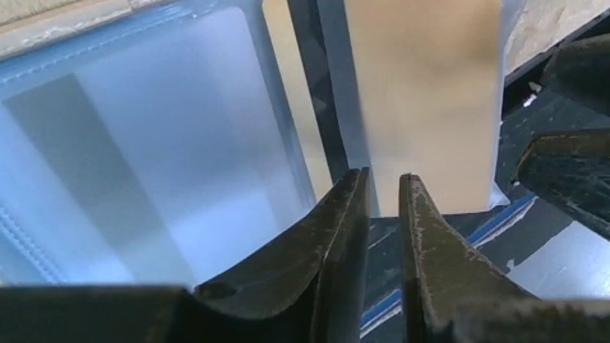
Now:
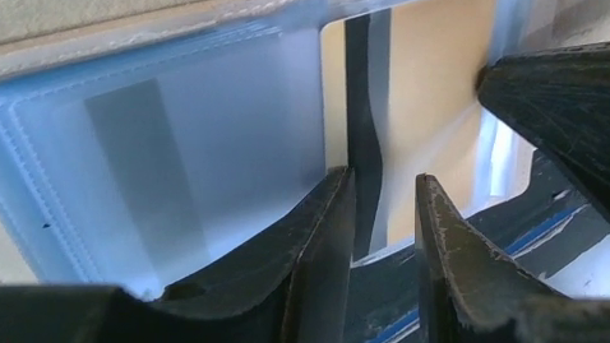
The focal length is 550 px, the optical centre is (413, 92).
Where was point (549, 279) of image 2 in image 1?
[519, 266]
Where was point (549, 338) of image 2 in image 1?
on the gripper
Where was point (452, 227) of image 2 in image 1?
on the gripper
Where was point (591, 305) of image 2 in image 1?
on the gripper
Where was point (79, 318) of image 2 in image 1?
on the gripper
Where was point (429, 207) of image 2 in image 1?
on the gripper
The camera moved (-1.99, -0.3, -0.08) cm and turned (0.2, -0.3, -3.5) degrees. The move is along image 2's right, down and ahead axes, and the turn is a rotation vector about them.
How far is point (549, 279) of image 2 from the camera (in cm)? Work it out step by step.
In image 1: (519, 266)
Lens distortion: small
Corrected for the turn = (519, 266) rotated by (-0.2, 0.3, 3.5) degrees = (511, 275)
Shift in x = 511 − 549 = -38 px
Pixels from centre = 511 − 413 = 98 px
Depth = (focal length × move right − pixels from centre × move ahead) ÷ shift = (550 × (-1.99) − 98 × (-0.08)) ÷ (-38) = (-1094.5 − (-7.84)) ÷ (-38) = -1086.66 ÷ (-38) = 28.6 cm
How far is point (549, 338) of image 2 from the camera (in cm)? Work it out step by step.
In image 1: it moves with the camera, so can't triangulate
Depth by eye ≈ 3.1 cm
